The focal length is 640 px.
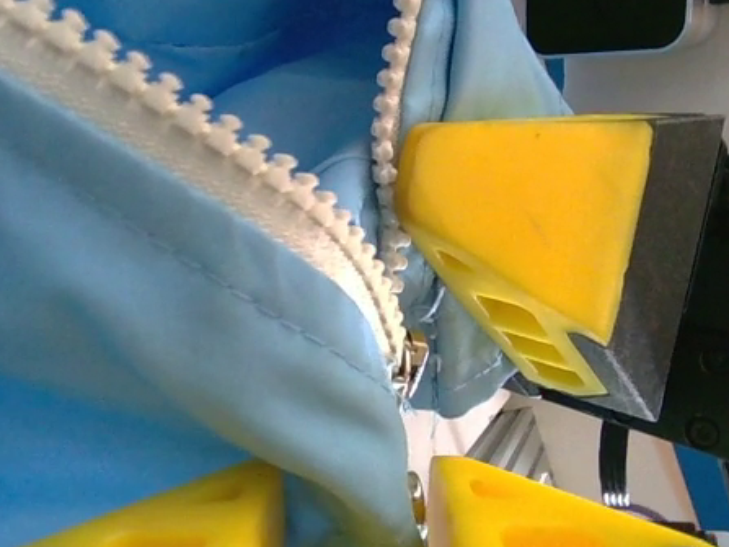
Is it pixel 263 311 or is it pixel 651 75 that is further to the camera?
pixel 651 75

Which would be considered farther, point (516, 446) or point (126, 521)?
point (516, 446)

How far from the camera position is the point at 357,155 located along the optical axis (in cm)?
9.5

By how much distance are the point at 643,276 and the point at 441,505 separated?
50mm

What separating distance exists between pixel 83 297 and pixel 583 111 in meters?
0.15

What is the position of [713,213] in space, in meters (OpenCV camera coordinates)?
(0.077, -0.013, 0.142)

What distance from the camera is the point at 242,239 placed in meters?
0.07

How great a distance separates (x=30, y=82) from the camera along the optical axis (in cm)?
6.0

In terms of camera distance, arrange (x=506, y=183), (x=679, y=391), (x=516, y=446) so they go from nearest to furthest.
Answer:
(x=506, y=183) → (x=679, y=391) → (x=516, y=446)

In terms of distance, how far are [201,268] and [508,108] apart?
6.4cm

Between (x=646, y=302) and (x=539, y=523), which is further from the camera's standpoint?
(x=646, y=302)

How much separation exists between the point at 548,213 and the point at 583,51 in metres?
0.09

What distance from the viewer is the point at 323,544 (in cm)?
8.5

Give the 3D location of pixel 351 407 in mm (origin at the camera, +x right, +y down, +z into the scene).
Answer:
(-2, 15, 74)

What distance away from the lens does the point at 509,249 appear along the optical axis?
3.75 inches

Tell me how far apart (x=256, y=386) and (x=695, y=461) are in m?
0.68

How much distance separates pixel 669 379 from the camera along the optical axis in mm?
136

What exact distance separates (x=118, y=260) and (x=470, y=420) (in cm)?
49.9

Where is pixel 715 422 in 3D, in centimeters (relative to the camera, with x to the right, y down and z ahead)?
(7.0, 3.0, 13.1)

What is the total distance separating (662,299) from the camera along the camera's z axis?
0.367 feet

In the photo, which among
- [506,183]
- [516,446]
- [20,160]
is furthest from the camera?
[516,446]

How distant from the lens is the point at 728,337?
13.3 cm

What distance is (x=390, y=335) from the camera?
0.09m
